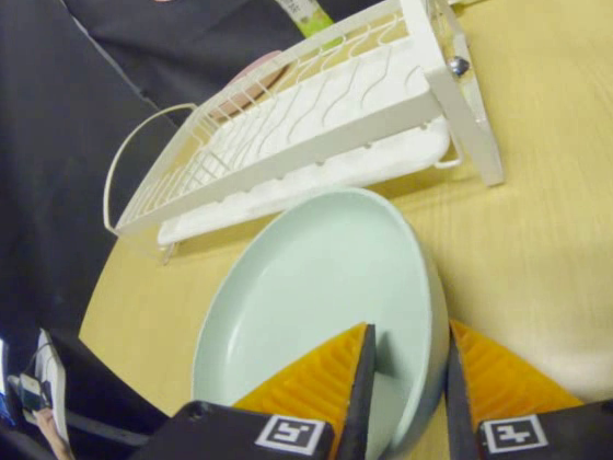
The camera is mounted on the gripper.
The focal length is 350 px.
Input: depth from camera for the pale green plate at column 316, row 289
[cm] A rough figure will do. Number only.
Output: 21
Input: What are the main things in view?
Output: A plate, a dish rack, gripper fingers, a table
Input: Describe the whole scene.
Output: A gripper with orange ribbed fingers is at a pale green plate over a light wood-coloured table. A white wire rack stands just beyond it, with a pinkish object and a bright green item behind the rack. Dark fabric fills the background on the left, and part of a person's hand shows at the lower left.
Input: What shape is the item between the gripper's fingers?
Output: It is round and shallow with a raised rim.
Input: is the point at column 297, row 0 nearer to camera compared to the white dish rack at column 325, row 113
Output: nope
